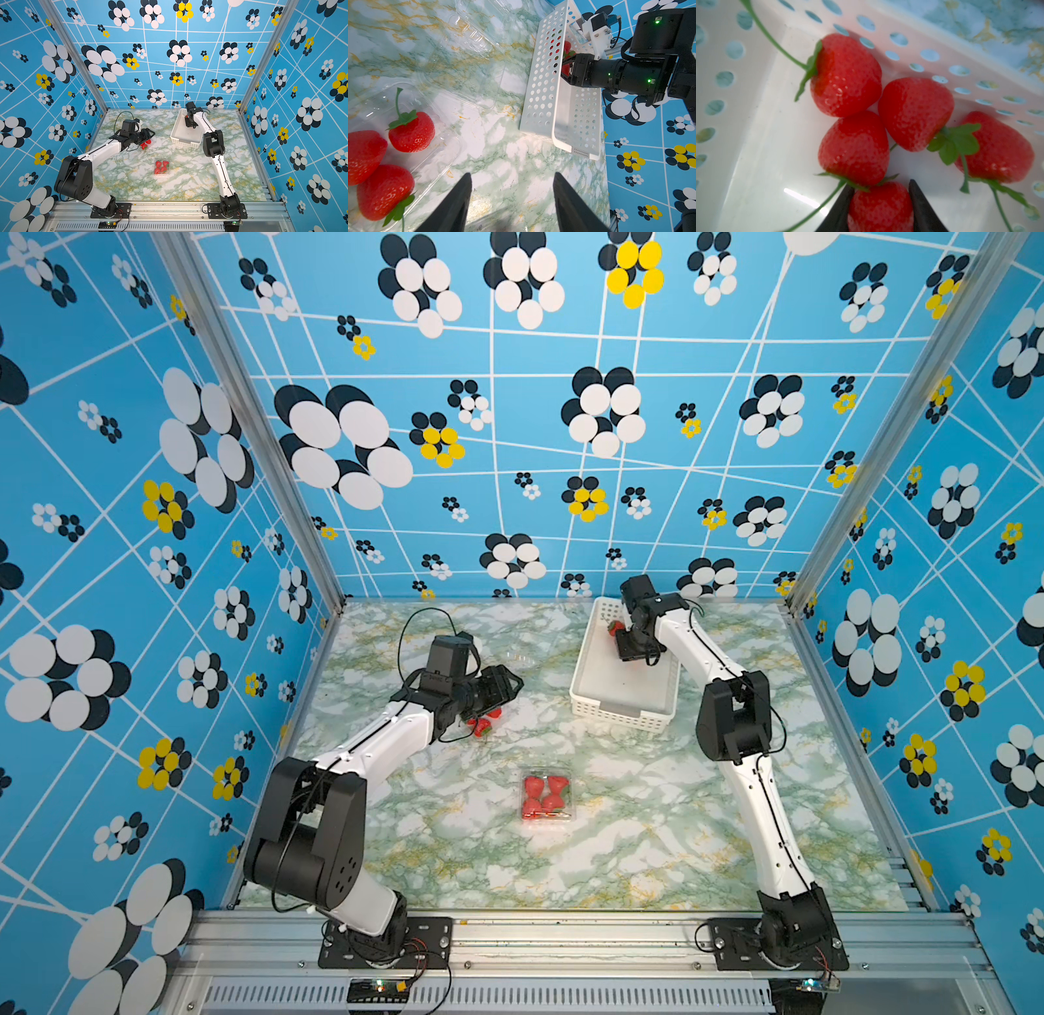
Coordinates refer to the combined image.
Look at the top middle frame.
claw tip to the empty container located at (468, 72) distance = 16.5 centimeters
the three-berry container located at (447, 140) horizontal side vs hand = left
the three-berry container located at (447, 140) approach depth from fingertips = 8.2 centimeters
